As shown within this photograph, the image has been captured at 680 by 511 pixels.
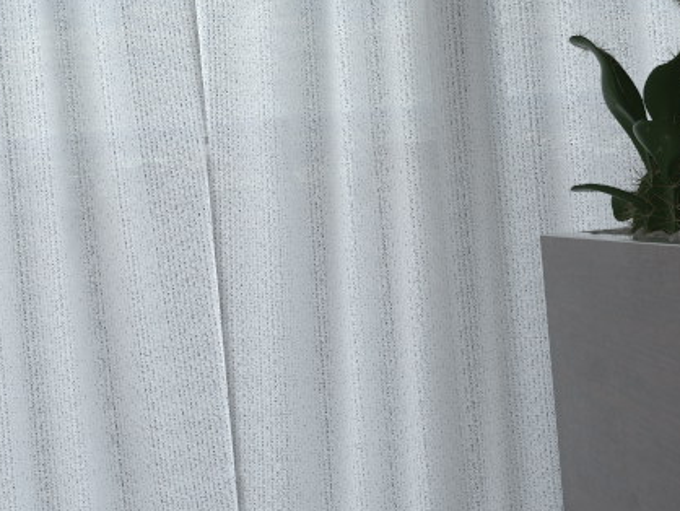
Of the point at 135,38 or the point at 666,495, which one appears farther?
the point at 135,38

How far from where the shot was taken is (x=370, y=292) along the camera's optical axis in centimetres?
229

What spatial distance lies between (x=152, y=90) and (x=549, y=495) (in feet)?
2.94

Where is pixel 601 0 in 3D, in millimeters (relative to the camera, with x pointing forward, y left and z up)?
(2271, -408, 399)

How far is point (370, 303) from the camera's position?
229 cm

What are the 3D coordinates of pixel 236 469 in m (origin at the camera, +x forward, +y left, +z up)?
(2.27, 0.16, -0.34)

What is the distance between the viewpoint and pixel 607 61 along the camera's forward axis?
4.40 feet

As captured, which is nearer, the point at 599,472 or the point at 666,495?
the point at 666,495

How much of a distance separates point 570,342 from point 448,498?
35.3 inches

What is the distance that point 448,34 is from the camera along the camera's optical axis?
2245 mm

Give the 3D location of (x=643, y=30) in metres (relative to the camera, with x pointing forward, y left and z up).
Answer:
(2.32, -0.48, 0.36)

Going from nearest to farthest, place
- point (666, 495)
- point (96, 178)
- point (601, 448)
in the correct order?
point (666, 495) < point (601, 448) < point (96, 178)

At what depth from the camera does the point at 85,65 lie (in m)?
2.23

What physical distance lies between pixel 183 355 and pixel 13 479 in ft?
1.11

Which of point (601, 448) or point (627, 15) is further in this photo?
point (627, 15)

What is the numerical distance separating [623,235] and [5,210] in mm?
1187

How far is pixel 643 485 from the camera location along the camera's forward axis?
4.07 feet

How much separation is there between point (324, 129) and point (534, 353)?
0.49 meters

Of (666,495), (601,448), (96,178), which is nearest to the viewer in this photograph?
(666,495)

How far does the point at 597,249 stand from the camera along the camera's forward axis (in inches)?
51.9

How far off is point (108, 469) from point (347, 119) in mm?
671

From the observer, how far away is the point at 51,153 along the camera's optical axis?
227 centimetres

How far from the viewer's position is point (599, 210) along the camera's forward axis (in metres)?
2.32
